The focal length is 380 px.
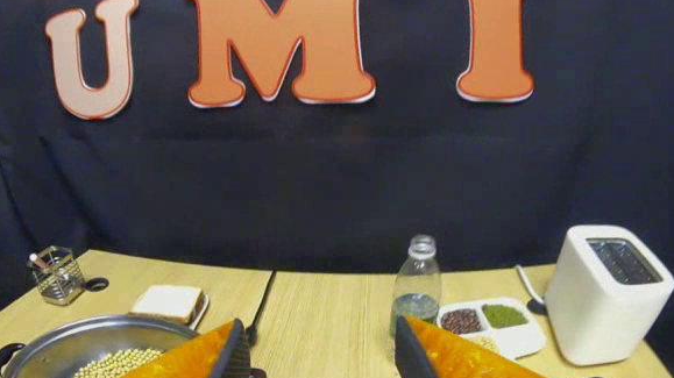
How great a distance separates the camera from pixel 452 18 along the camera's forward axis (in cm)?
62.9

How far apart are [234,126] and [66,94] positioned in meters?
0.490

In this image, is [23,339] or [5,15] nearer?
[23,339]

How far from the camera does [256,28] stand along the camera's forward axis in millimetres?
664

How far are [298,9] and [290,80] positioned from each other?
15.8 centimetres

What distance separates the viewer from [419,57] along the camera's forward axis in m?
0.659

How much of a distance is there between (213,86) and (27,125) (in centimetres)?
60.4

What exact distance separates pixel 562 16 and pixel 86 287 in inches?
44.45

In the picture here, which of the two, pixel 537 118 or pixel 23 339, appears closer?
pixel 23 339

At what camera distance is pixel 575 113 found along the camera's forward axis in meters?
0.665

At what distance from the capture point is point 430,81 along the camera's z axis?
67.1 centimetres

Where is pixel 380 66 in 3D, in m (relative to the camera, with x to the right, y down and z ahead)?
(0.083, -0.255, 0.671)

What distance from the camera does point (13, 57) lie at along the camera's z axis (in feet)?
2.312

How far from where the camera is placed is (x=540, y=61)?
64.0 centimetres

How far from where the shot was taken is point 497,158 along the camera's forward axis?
703 mm

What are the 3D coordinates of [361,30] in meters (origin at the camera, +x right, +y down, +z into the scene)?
(0.050, -0.331, 0.653)

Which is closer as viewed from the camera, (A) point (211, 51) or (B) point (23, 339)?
(B) point (23, 339)

